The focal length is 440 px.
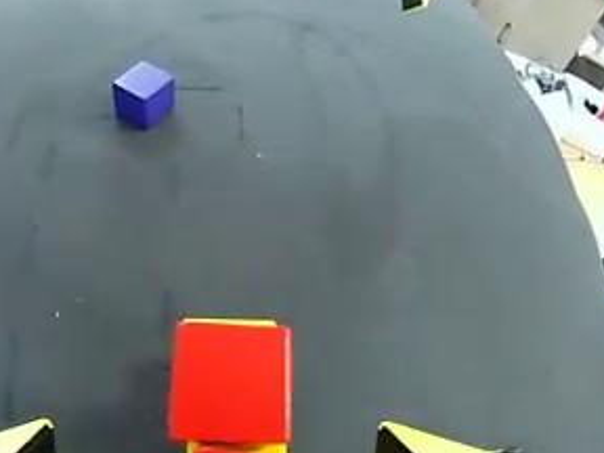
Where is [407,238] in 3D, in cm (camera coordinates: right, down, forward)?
(7.3, 0.7, 29.8)

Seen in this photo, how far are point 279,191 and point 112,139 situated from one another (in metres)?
0.120

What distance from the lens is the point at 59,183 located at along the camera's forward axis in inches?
9.87

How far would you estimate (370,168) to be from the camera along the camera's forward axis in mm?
323

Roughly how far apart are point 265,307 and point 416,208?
0.138m

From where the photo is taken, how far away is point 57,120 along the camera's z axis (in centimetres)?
27.7

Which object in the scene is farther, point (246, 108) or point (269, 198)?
point (246, 108)

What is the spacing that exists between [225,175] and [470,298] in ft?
0.610

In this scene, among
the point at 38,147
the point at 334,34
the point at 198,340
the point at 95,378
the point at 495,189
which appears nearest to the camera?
the point at 198,340

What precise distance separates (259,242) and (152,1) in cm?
28.5

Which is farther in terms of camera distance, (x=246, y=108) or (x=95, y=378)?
(x=246, y=108)

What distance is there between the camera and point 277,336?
0.113 metres

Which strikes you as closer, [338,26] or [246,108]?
[246,108]

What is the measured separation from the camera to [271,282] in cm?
25.4

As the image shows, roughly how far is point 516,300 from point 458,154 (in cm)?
13.2

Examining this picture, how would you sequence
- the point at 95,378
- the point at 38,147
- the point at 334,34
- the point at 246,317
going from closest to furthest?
the point at 95,378 < the point at 246,317 < the point at 38,147 < the point at 334,34

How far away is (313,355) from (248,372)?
0.137 meters

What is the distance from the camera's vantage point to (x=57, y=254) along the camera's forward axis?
226 mm

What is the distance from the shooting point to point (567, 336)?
0.298 metres

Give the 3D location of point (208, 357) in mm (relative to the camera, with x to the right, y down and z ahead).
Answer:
(-23, 33, 106)

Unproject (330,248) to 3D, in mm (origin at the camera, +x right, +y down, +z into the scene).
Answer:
(18, 14, 277)

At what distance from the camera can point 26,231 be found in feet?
0.747

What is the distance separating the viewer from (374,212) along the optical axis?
30.1 centimetres
